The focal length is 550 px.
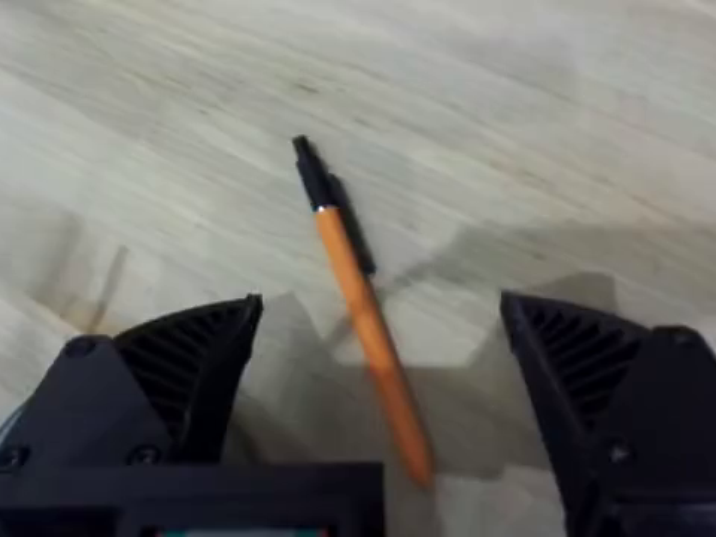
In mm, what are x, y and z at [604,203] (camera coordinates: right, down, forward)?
(91, -24, 198)

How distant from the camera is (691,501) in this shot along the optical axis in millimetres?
88

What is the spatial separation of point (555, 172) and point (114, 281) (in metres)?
0.20

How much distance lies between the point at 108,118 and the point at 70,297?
87 mm

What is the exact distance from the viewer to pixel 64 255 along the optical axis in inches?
10.48

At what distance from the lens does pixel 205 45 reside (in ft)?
0.82

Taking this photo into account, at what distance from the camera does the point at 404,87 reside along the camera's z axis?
222 millimetres

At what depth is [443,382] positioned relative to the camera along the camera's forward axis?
212 millimetres

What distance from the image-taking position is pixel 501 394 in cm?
20.5

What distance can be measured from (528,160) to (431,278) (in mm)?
59

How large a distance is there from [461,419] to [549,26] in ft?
0.51

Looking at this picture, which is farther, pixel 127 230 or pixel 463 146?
pixel 127 230

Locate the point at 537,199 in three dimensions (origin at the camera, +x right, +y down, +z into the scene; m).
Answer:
(0.068, -0.026, 0.205)

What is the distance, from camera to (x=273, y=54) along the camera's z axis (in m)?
0.24

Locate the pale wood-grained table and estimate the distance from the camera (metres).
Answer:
[609, 134], 0.199 metres

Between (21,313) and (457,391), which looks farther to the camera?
(21,313)

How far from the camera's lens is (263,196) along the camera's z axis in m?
0.24

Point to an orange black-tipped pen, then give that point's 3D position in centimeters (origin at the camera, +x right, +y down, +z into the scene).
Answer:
[358, 305], at (0.0, 1.4, 21.4)
